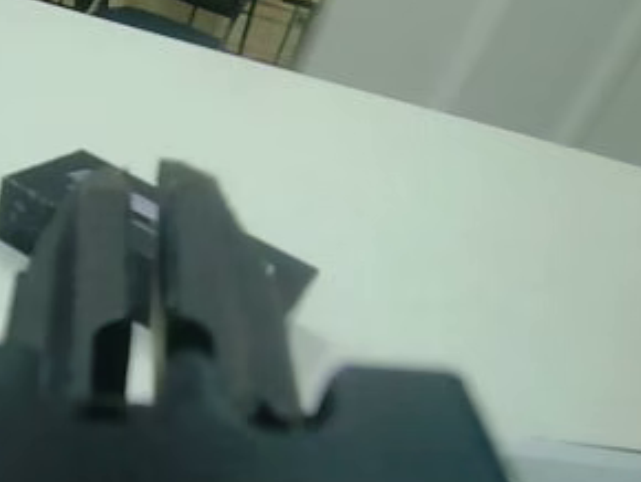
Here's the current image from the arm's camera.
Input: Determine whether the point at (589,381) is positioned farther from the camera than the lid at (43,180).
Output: Yes.
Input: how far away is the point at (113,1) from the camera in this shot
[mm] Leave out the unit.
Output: 2250
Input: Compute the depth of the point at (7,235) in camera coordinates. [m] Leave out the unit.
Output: 0.219
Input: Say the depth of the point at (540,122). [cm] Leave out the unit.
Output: 293.5
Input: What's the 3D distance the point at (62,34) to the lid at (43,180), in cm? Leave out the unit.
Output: 33.0
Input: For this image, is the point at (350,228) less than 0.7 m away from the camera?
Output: Yes.
